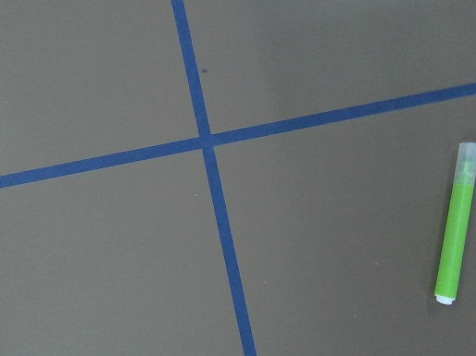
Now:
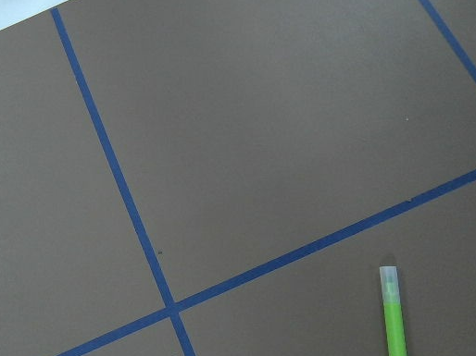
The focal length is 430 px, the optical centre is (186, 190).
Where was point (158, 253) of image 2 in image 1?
[202, 72]
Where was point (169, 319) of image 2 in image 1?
[200, 151]
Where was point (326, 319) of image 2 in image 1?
[383, 189]
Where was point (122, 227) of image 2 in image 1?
[163, 29]
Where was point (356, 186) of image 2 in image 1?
[458, 44]
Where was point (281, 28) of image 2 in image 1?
out of view
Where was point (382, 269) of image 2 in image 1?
[462, 145]
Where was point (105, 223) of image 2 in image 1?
[141, 18]
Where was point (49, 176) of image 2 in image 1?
out of view
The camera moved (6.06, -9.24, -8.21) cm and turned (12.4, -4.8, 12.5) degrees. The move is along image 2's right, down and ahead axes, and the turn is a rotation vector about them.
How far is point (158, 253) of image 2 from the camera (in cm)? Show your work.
In image 1: (202, 72)
Lens distortion: small
Corrected for the turn = (202, 72) rotated by (-12.4, 4.8, -12.5) degrees = (222, 162)
Disparity in y = 162 − 253 = -91 px
Pixels from centre = 162 − 190 = -28 px
Depth = (focal length × move down − pixels from centre × move ahead) / disparity = (430 × (-9.24) − (-28) × (-8.21)) / (-91) = (-3973.2 − 229.88) / (-91) = -4203.08 / (-91) = 46.2 cm
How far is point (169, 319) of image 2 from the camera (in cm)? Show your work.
In image 1: (200, 151)
Lens distortion: small
Corrected for the turn = (200, 151) rotated by (-12.4, 4.8, -12.5) degrees = (238, 238)
Disparity in y = 238 − 319 = -81 px
Pixels from centre = 238 − 190 = 48 px
Depth = (focal length × move down − pixels from centre × move ahead) / disparity = (430 × (-9.24) − 48 × (-8.21)) / (-81) = (-3973.2 − (-394.08)) / (-81) = -3579.12 / (-81) = 44.2 cm
